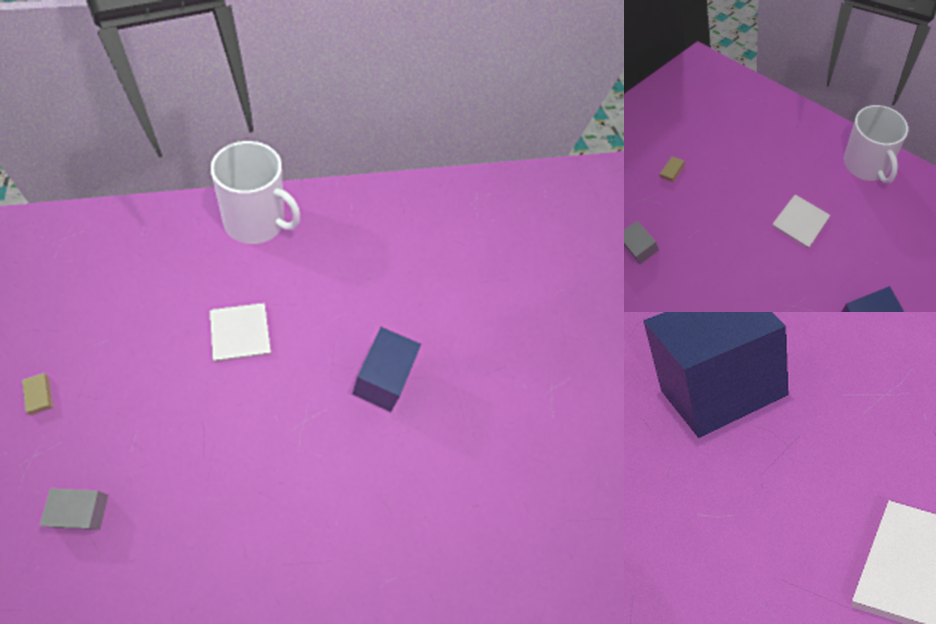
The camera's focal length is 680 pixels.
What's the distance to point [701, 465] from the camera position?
That's 0.434 m.
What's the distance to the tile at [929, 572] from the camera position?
That's 0.371 m.
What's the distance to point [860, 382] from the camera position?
That's 0.474 m.
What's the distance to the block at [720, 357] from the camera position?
That's 0.408 m.
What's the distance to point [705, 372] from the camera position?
That's 0.410 m.
